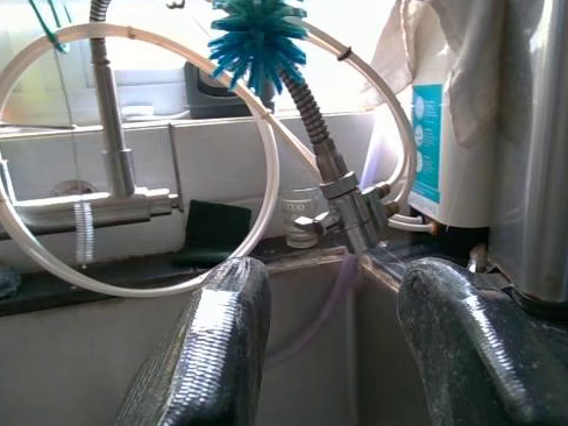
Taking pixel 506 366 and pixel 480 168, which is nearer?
pixel 506 366

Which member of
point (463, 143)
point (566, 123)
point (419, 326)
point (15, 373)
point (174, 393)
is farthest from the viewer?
point (15, 373)

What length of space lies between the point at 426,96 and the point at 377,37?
8.5 centimetres

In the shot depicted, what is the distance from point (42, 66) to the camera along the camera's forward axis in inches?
15.38

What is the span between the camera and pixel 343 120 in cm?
48.6

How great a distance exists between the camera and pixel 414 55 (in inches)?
16.34

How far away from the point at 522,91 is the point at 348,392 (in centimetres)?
34.6

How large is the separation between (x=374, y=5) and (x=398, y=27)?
78mm

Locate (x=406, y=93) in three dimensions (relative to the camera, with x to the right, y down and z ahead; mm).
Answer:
(117, -113, 440)

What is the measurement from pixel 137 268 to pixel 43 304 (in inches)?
3.26

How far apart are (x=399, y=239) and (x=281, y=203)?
124mm

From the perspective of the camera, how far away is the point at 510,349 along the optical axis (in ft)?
0.20

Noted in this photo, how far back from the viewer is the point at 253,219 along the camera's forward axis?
471 millimetres

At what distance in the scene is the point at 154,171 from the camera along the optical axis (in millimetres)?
427

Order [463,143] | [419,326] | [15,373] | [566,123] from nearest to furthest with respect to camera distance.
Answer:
[419,326], [566,123], [463,143], [15,373]

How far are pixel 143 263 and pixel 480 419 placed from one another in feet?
1.36

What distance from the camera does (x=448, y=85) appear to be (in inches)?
13.75

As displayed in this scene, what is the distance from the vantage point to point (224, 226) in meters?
0.46

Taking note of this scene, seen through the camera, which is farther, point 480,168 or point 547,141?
point 480,168

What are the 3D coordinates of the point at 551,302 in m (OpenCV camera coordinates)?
(0.178, 0.059, 0.297)

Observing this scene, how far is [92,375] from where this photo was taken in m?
0.42

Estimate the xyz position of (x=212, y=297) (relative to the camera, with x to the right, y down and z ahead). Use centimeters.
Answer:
(-1.2, 1.4, 7.7)
